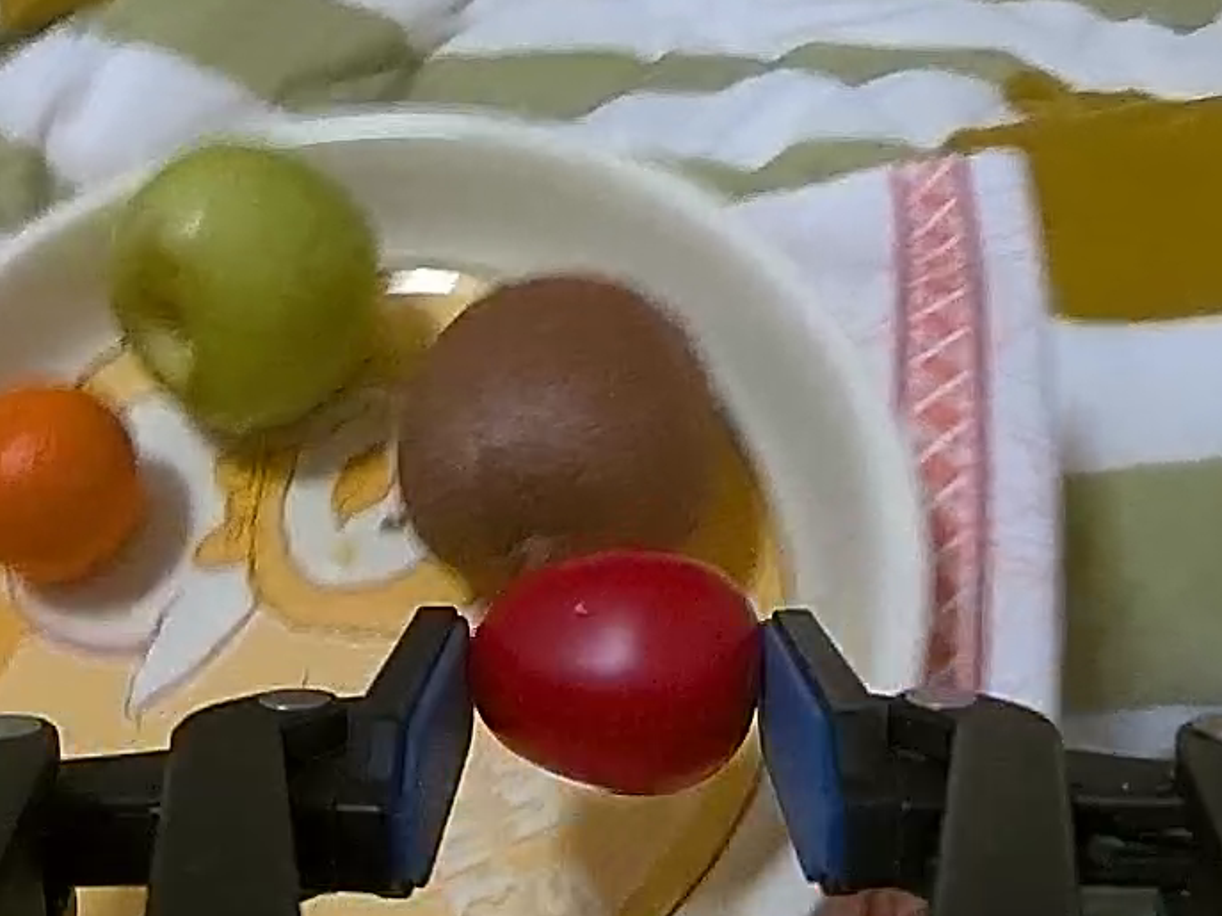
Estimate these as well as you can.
| the green apple at pixel (x=246, y=271) width, estimated | 2 inches |
| which farther the red tomato-looking fruit at pixel (x=621, y=664) or the kiwi | the kiwi |
| distance the red tomato-looking fruit at pixel (x=621, y=664) to the green apple at pixel (x=246, y=271) | 5 inches |
